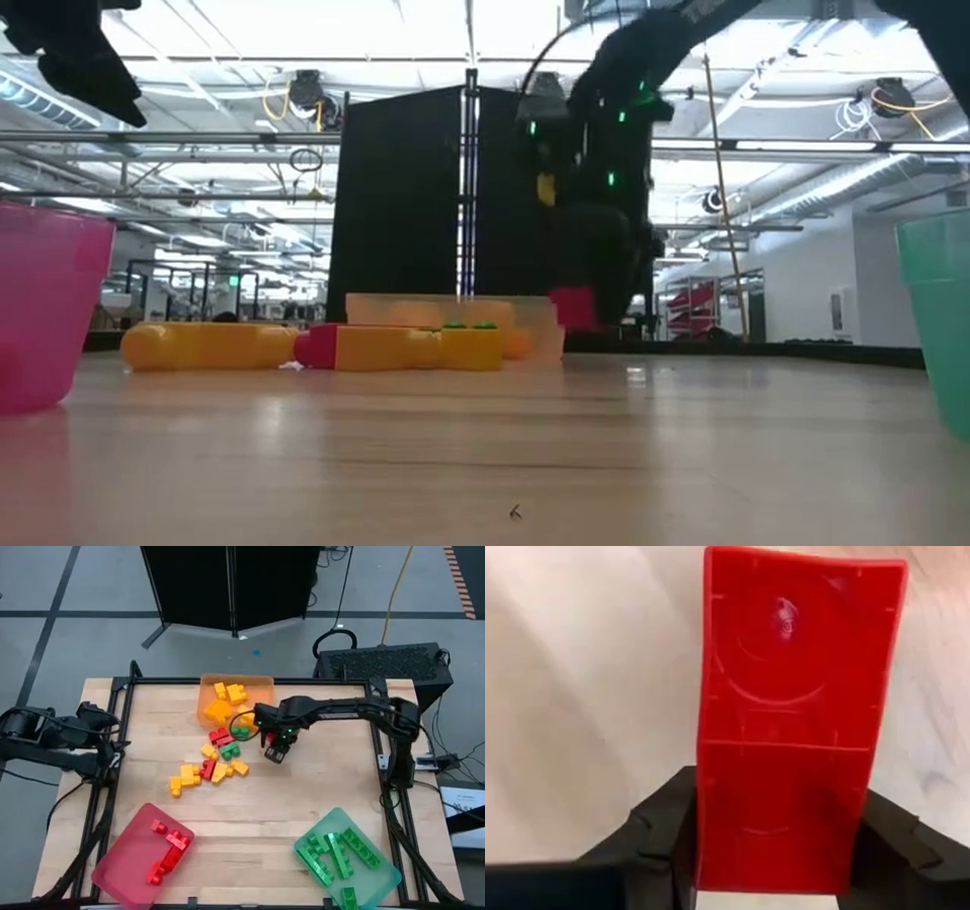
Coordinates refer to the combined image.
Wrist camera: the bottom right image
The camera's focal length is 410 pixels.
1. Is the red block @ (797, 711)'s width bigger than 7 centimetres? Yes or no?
no
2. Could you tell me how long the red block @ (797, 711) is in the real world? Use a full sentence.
The real-world length of the red block @ (797, 711) comes to approximately 6.4 centimetres.
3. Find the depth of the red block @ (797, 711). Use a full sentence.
The depth of the red block @ (797, 711) is 7.2 centimetres.
